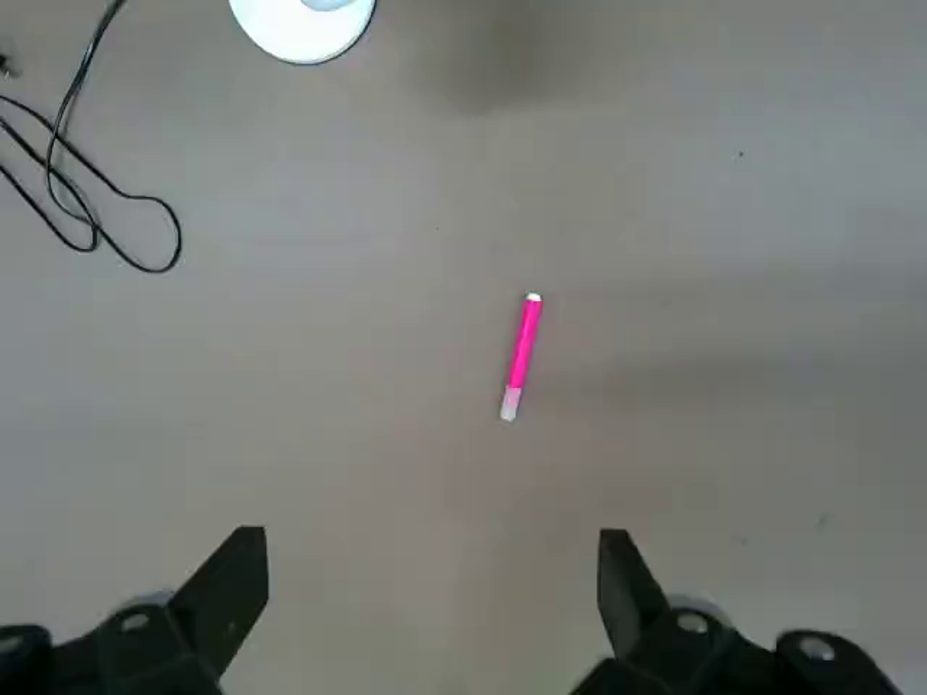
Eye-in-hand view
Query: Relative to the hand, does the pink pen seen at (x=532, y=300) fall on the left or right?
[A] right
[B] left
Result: [A] right
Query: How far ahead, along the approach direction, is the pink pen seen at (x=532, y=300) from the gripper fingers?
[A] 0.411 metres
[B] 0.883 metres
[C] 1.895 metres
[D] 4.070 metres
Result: [A] 0.411 metres
